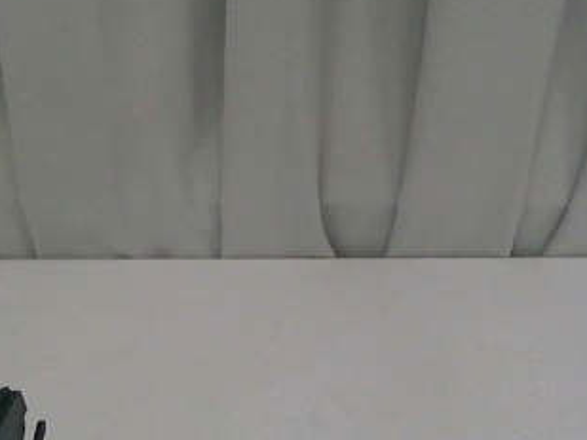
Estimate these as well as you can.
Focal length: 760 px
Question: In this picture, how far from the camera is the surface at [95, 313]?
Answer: Approx. 529 mm.

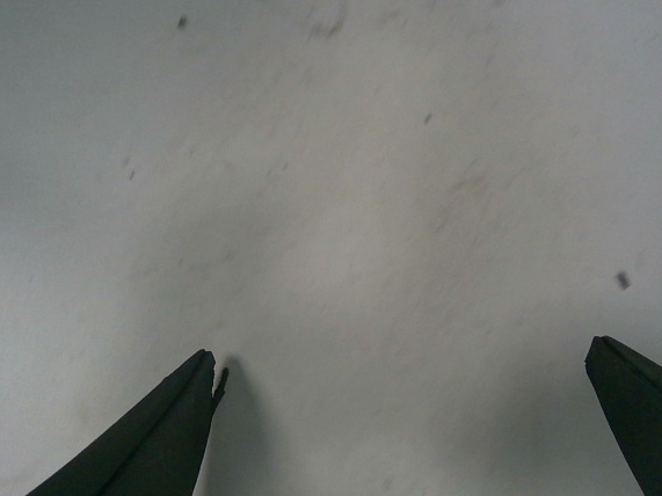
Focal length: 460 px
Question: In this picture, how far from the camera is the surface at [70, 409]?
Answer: Approx. 101 mm.

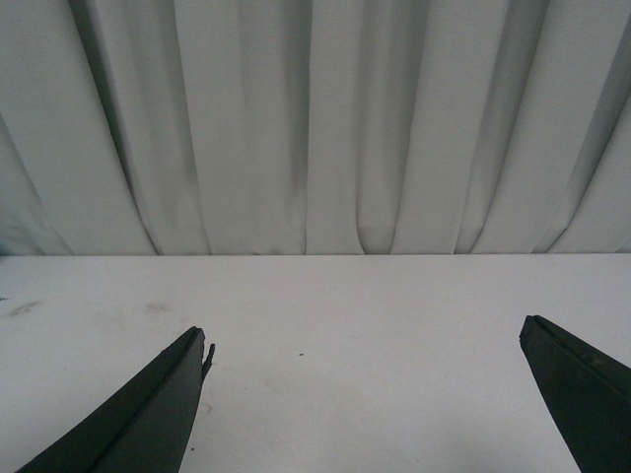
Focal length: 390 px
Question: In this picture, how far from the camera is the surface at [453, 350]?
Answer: Approx. 435 mm.

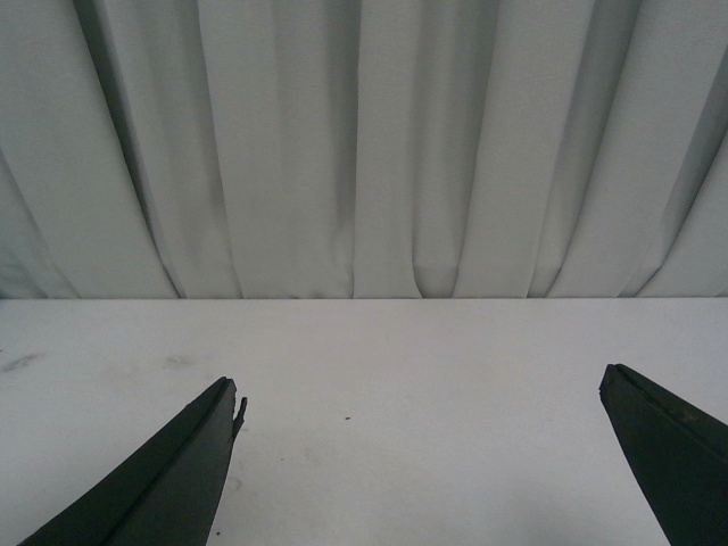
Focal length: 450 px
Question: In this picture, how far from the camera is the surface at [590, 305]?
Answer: Approx. 581 mm.

